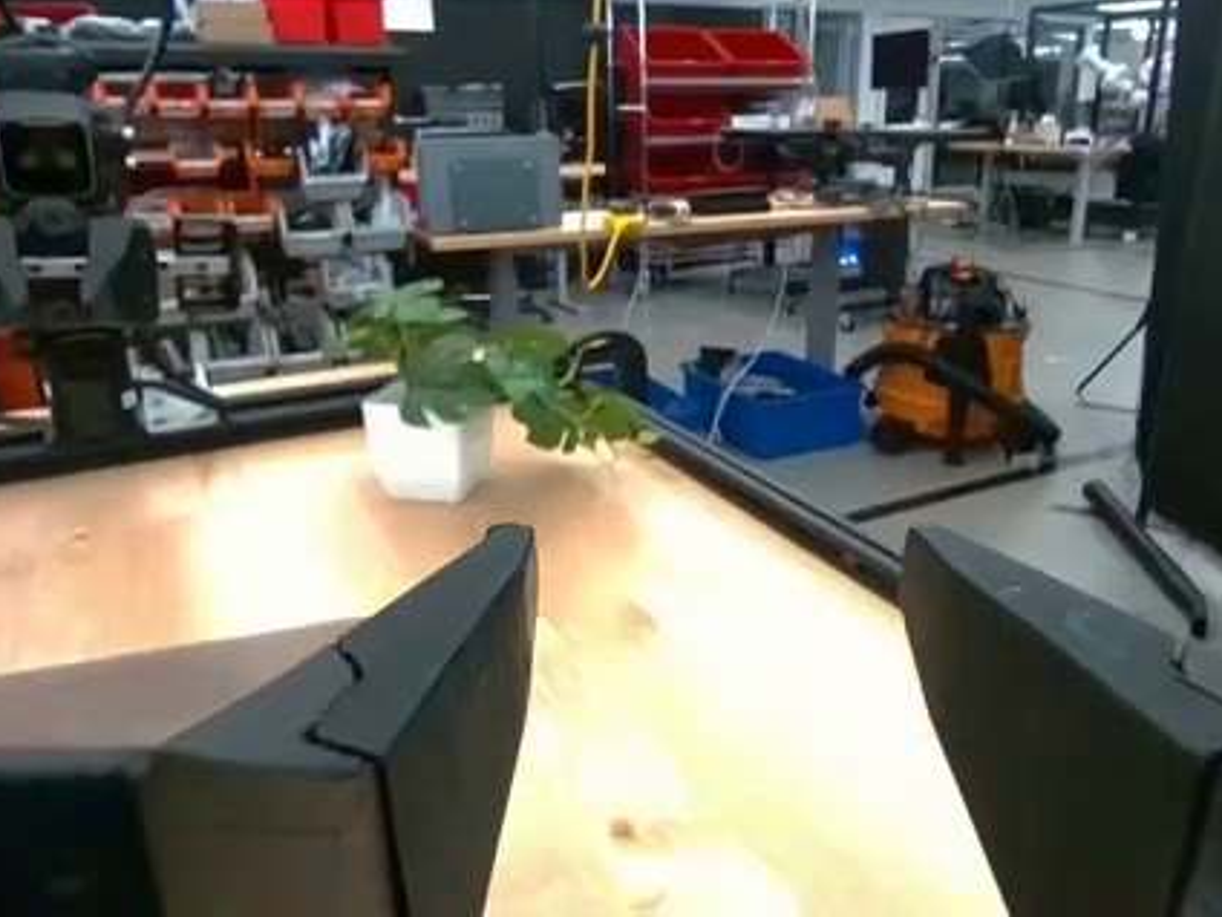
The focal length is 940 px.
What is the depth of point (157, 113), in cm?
203.1
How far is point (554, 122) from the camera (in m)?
4.680
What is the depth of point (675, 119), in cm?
450.5
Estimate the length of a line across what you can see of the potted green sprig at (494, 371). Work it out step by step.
True size ≈ 14.3 cm
Opposite edges: (364, 415), (569, 346)
Size in pixels = sqrt((569 - 364)^2 + (415 - 346)^2) = 216 px
